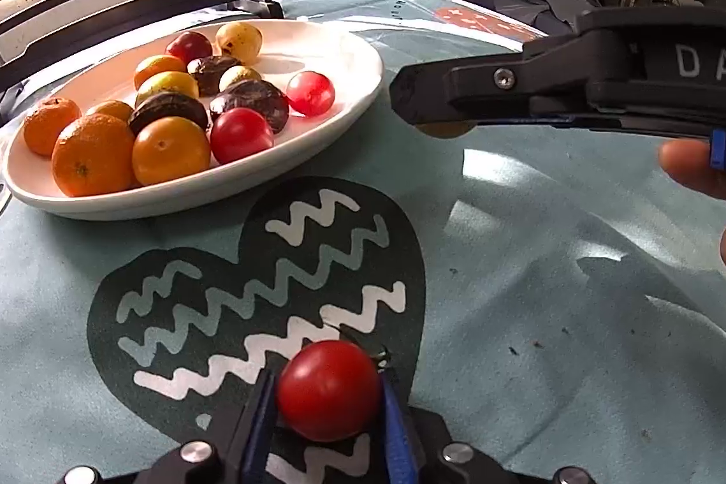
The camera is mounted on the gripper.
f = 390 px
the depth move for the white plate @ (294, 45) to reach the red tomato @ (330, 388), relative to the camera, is closer
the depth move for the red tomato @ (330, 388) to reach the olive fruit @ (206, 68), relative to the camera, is farther
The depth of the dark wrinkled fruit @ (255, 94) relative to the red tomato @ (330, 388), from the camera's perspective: farther.
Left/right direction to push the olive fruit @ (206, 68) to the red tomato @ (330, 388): right.
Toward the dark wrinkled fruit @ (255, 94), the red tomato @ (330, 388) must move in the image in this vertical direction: up.
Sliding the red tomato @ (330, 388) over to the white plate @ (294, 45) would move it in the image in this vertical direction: up.
